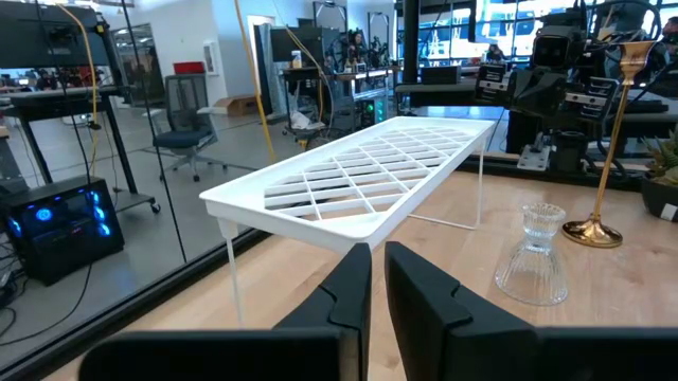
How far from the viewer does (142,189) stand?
3.102m

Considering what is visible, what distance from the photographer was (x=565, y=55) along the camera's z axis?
46.9 cm

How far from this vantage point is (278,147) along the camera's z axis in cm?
430.6

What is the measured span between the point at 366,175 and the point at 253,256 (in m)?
0.235

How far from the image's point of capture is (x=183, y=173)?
11.934 feet

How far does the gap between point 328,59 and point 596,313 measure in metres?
4.689

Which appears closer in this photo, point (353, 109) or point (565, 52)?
point (565, 52)

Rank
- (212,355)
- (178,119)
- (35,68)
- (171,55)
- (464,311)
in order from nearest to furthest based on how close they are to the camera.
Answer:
(212,355) → (464,311) → (35,68) → (178,119) → (171,55)

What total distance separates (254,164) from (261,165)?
0.313 ft

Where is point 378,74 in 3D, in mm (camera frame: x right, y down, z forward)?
(549, -1776, 5096)

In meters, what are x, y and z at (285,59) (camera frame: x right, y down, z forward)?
(-0.728, -1.736, 4.426)

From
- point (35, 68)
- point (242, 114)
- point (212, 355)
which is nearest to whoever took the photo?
point (212, 355)

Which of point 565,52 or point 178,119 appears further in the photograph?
point 178,119

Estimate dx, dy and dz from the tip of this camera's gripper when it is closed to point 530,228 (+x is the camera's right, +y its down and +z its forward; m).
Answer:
(0.175, 0.015, 0.226)

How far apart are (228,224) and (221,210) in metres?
0.015

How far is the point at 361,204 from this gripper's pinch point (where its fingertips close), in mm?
118

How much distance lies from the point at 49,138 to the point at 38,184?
797 mm

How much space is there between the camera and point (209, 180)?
334.0 centimetres

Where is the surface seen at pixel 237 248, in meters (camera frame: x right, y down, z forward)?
(-0.142, 0.074, 0.468)

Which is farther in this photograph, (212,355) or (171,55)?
(171,55)

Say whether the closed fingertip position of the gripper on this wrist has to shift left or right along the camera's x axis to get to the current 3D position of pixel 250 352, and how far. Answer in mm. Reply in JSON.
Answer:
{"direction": "left", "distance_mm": 20}

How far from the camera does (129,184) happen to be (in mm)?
2726

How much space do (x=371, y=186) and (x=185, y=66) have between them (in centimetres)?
553.5

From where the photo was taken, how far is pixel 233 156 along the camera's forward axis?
4.092 metres

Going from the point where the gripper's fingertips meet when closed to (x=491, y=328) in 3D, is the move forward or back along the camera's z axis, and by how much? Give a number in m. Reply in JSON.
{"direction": "back", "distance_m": 0.054}

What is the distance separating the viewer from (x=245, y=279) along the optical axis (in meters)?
0.403

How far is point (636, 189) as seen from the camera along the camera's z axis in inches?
22.73
